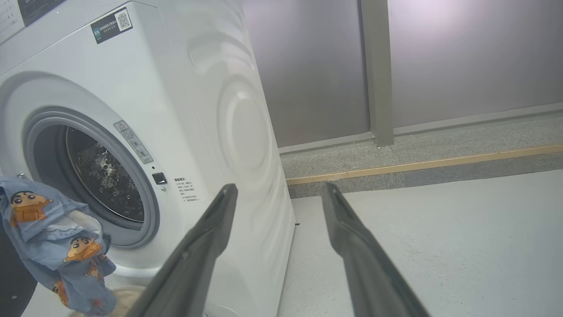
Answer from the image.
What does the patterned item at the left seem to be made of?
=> Fabric
Could you check which is nearer to the camera, the wooden strip at (417,165) or the point at (118,12)?
=> the point at (118,12)
How distant is the point at (381,234) from the wooden strip at (417,165)?
=> 37.2 centimeters
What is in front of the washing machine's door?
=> A patterned cloth
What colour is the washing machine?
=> The washing machine is white.
